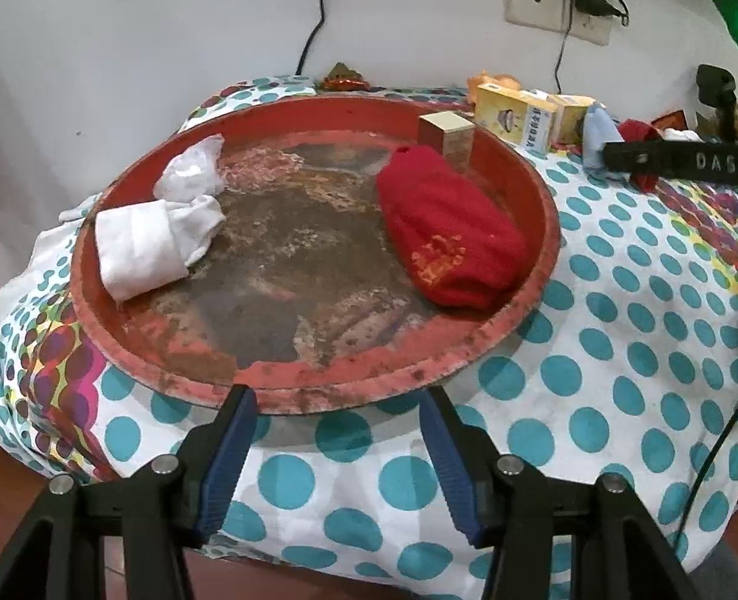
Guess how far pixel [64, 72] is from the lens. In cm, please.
Roughly 39.2 cm from the viewpoint.

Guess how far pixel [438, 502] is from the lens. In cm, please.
Roughly 13.6 cm from the viewpoint.

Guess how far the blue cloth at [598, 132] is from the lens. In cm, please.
Roughly 29.7 cm from the viewpoint.

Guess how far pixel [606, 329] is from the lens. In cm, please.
Roughly 19.1 cm from the viewpoint.

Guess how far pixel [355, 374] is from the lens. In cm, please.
Roughly 17.6 cm from the viewpoint.

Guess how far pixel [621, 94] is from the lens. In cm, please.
Roughly 43.1 cm from the viewpoint.

